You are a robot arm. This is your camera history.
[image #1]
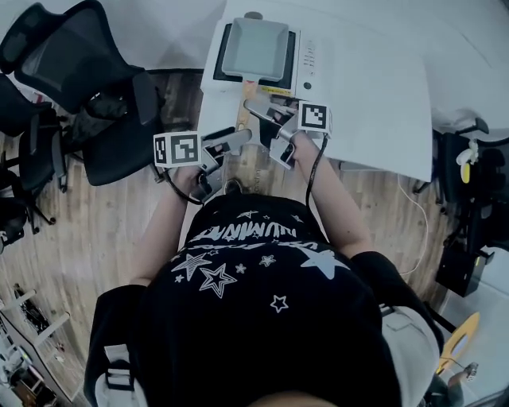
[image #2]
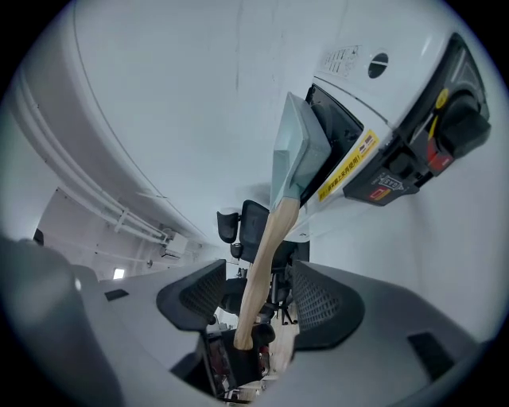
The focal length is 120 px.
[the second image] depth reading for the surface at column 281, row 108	16.4 in
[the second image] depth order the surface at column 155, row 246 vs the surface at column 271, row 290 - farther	the surface at column 155, row 246
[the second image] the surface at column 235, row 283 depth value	58.0 in
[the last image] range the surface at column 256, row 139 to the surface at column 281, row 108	7.9 in
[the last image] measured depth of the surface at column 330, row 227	6.9 in
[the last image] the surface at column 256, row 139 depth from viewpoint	22.6 in
